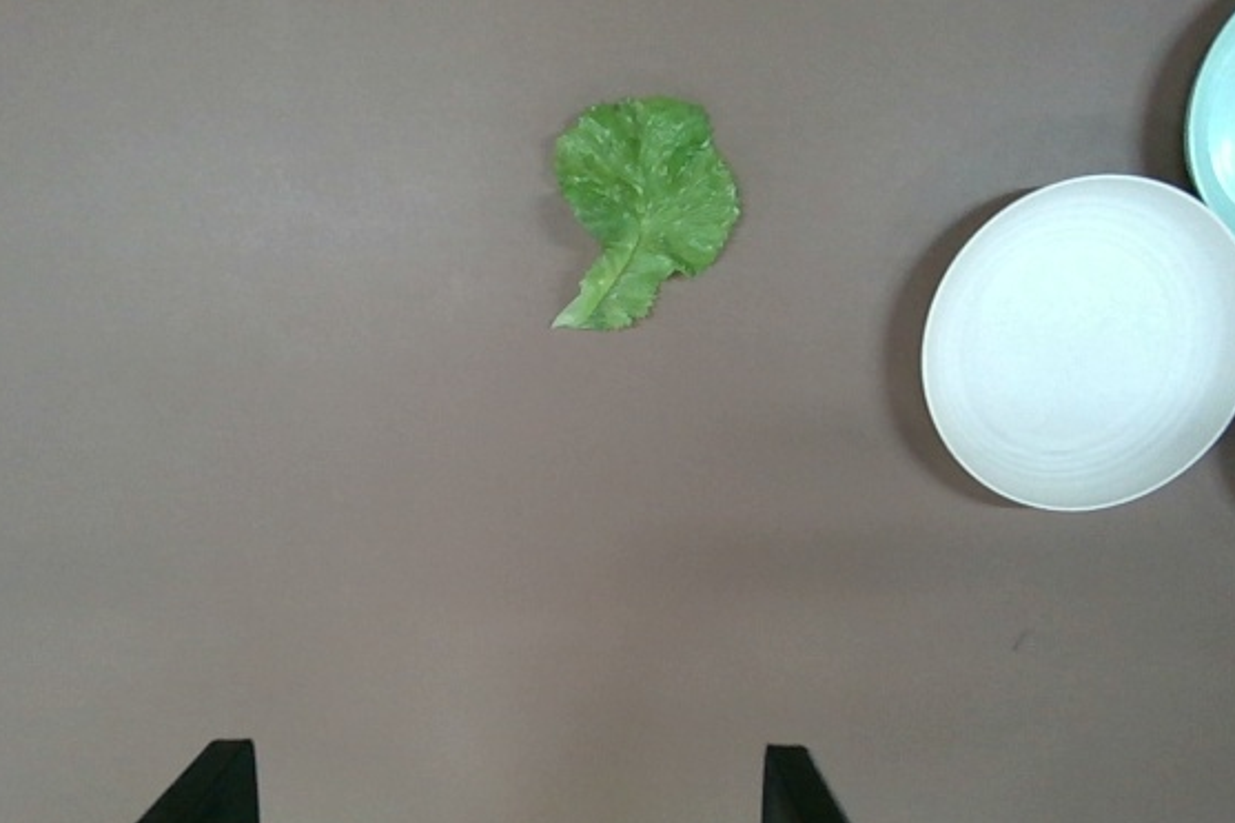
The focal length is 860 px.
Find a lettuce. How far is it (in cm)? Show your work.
Location: (646, 194)
Endpoints: (647, 98), (647, 316)
Apparent span = 316 - 98 = 218 px
Physical span ≈ 14.4 cm
Distance from the camera = focal length * physical span / apparent span = 860 * 14.4 / 218 = 56.8 cm
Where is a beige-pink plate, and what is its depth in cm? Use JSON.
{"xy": [1089, 340], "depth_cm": 59.5}
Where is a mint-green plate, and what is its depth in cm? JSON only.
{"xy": [1233, 114], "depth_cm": 56.4}
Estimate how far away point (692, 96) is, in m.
0.578
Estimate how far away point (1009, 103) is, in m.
0.575
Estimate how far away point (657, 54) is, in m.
0.573
